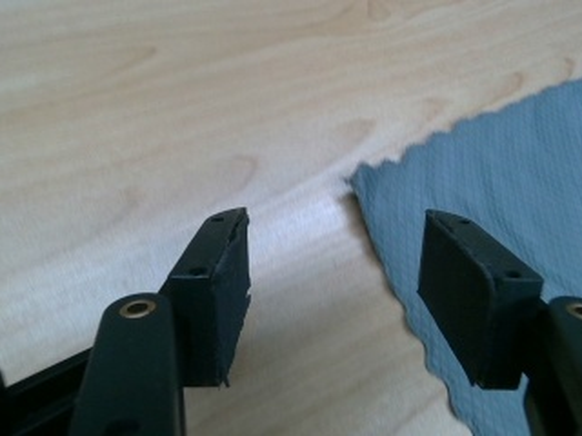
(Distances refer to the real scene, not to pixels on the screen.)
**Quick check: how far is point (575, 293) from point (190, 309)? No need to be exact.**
Straight line: 5 in.

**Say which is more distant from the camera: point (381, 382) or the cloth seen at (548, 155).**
Farther: the cloth seen at (548, 155)

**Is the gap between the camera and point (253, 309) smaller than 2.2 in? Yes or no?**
No

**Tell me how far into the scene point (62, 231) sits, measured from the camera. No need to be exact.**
About 5 in from the camera.

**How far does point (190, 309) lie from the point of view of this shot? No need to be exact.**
Its depth is about 3 in.

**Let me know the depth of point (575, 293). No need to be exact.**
Point (575, 293) sits about 5 in away.

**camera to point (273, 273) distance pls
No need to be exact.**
Estimated at 5 in.

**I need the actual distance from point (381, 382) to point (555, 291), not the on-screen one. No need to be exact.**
Close to 3 in.

